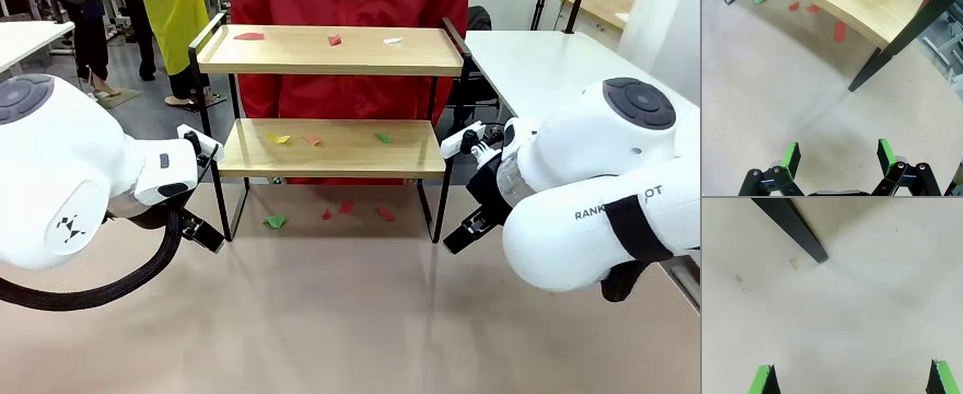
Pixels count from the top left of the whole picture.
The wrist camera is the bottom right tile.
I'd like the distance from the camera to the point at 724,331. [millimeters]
263
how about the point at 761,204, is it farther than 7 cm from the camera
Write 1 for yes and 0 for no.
1
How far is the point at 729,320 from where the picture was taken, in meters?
0.263
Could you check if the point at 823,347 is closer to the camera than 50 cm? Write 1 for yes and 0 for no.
1
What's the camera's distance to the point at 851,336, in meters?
0.241
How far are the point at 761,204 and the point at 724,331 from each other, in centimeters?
17.7
